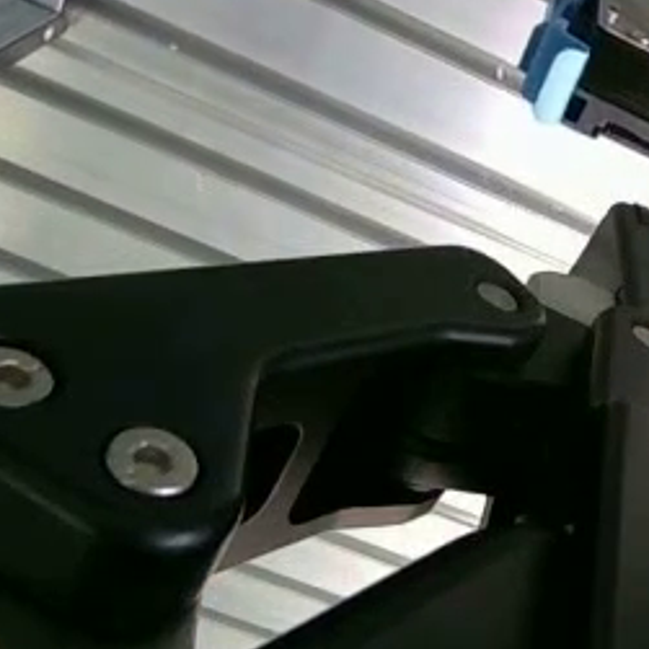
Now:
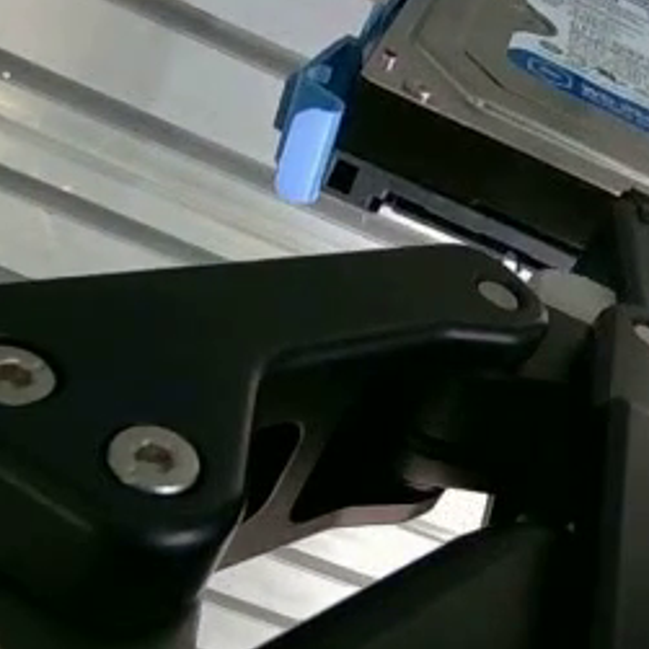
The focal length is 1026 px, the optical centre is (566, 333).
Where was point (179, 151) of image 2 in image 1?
[324, 116]
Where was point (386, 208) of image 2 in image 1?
[603, 135]
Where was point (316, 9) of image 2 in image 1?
out of view
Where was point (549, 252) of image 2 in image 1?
out of view
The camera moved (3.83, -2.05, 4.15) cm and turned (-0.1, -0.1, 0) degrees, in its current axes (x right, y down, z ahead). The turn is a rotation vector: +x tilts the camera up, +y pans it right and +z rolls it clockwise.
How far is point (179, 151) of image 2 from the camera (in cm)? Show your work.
Match in image 1: (324, 116)
Lens distortion: small
With the camera's turn undone = (324, 116) rotated by (0.1, 0.1, 0) degrees = (326, 114)
Parallax in x = 326 - 179 = 147 px
Pixels from centre = 326 - 566 = -240 px
Depth = (focal length · move right - pixels from centre · move ahead) / parallax = (1026 · 3.83 - (-240) · 4.15) / 147 = (3929.58 - (-996)) / 147 = 4925.58 / 147 = 33.5 cm
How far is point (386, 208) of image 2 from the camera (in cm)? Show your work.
Match in image 1: (603, 135)
Lens distortion: small
With the camera's turn undone = (603, 135) rotated by (0.1, 0.1, 0) degrees = (605, 133)
Parallax in x = 605 - 386 = 219 px
Pixels from centre = 605 - 566 = 39 px
Depth = (focal length · move right - pixels from centre · move ahead) / parallax = (1026 · 3.83 - 39 · 4.15) / 219 = (3929.58 - 161.85) / 219 = 3767.73 / 219 = 17.2 cm
